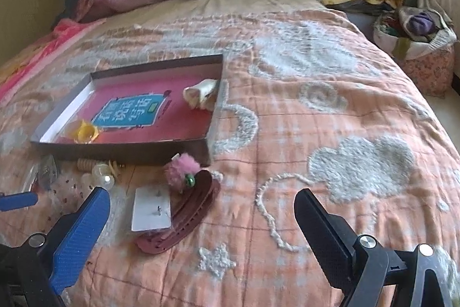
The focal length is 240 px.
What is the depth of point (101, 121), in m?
0.380
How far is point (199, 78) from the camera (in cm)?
43.0
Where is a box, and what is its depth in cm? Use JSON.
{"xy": [142, 113], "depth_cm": 36.9}
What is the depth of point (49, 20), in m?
2.357
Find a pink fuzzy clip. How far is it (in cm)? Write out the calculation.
Pixel: (183, 164)
Opposite edges: (169, 185), (194, 159)
Span in the image = √((194 - 169)² + (185 - 159)²) = 36 px
Real span ≈ 3.8 cm
Depth = focal length × real span / span in the image = 240 × 3.8 / 36 = 25.3 cm
